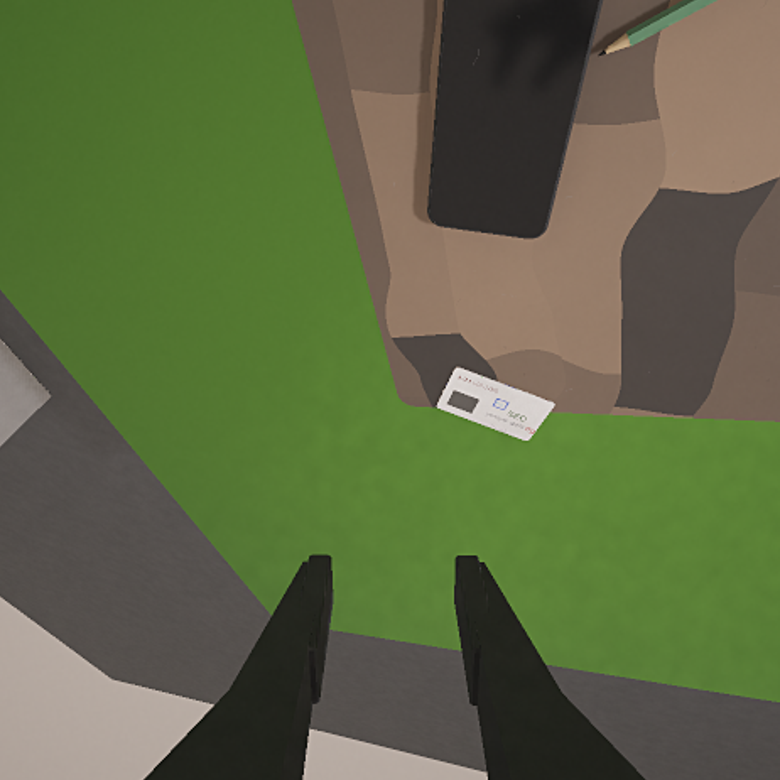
Q: What offset, measured in the gripper's frame, separates the fingertips from point <237, 184>?
A: left: 112 millimeters, up: 101 millimeters, forward: 275 millimeters
Q: What offset, measured in the gripper's frame, separates the fingertips from the phone at pixel <512, 70>?
A: right: 63 millimeters, up: 160 millimeters, forward: 191 millimeters
Q: Report fingertip-to-card at pixel <493, 404> range.
A: 320 millimeters
Q: What's the left-right separation from the fingertips to point <289, 412>?
A: left: 102 millimeters
